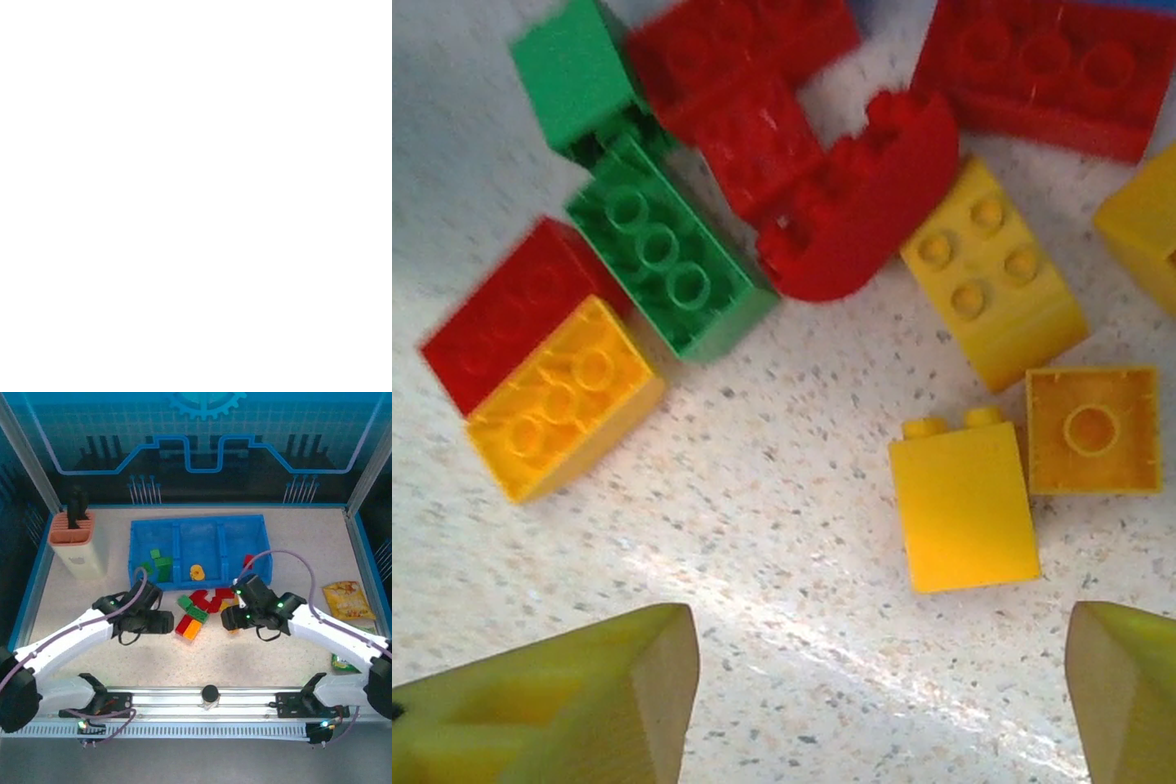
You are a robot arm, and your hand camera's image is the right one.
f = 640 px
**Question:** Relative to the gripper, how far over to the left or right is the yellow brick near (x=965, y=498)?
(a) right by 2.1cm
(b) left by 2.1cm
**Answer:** (a)

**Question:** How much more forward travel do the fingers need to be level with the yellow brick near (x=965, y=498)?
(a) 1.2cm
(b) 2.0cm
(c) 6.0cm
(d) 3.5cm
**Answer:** (c)

